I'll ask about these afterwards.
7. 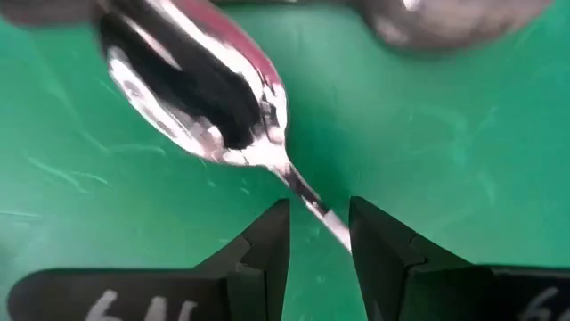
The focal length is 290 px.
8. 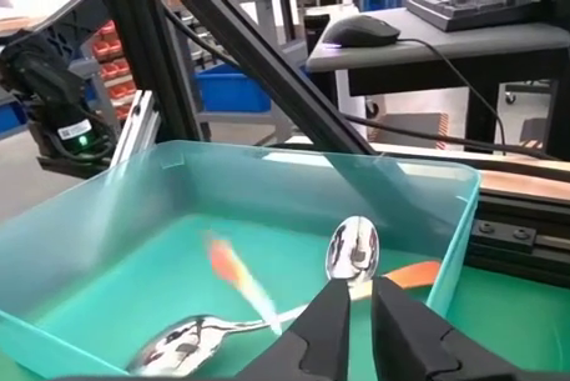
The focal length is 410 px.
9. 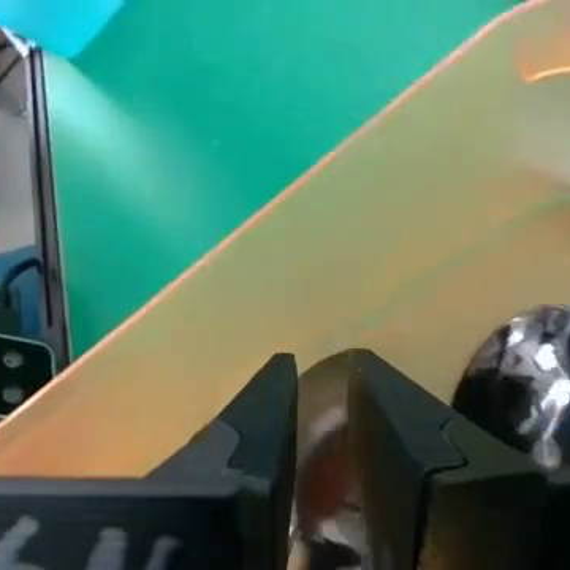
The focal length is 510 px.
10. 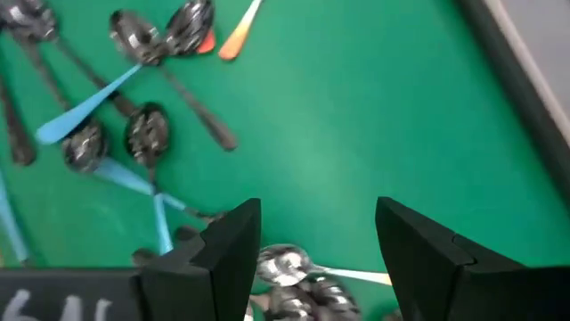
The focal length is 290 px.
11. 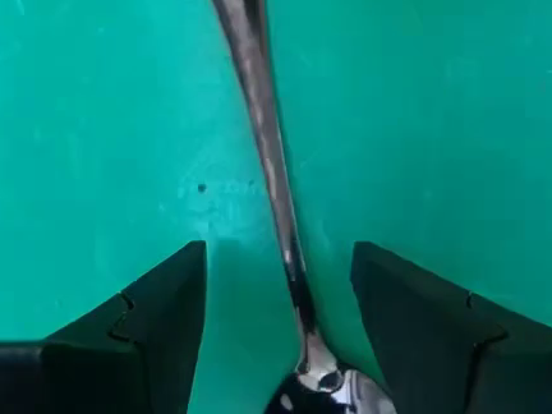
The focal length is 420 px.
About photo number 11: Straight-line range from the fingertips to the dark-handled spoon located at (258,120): 4 cm.
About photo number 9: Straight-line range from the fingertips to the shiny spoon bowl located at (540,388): 5 cm.
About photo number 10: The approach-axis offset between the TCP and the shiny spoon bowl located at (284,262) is 10 cm.
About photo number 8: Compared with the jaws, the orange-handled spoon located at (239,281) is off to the left.
